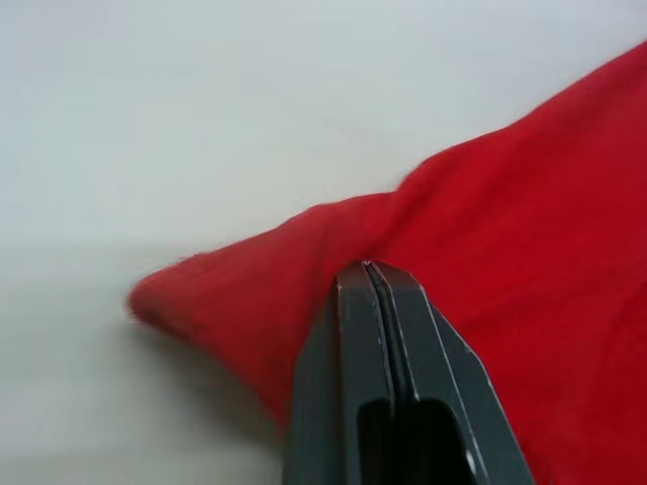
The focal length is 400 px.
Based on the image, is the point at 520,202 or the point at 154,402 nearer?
the point at 154,402

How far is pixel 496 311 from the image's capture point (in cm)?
10.1

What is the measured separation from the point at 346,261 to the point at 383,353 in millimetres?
39

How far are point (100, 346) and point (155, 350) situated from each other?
1.5 centimetres

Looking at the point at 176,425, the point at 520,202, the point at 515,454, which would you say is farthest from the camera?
the point at 520,202

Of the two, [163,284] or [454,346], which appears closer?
[454,346]

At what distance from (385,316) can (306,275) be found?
0.033 meters

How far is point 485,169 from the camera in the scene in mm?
127

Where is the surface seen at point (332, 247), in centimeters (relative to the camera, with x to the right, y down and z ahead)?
(0.3, 0.2, 10.0)

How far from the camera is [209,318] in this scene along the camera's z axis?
0.090 meters

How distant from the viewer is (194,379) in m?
0.088

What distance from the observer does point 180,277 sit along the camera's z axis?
9.7 cm

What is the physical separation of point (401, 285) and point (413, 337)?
1.2 centimetres

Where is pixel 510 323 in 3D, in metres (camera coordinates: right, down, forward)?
(0.049, 0.021, 0.100)

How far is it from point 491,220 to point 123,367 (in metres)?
0.107

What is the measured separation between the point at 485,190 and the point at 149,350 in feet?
0.346

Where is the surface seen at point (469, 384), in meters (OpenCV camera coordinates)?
(0.022, 0.021, 0.058)

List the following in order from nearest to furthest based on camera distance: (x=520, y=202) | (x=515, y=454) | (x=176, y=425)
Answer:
(x=515, y=454), (x=176, y=425), (x=520, y=202)

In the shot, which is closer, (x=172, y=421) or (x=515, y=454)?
(x=515, y=454)

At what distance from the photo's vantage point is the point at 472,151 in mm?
132

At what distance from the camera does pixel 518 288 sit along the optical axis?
107 mm

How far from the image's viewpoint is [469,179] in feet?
0.405

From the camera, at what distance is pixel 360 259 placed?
0.325 ft
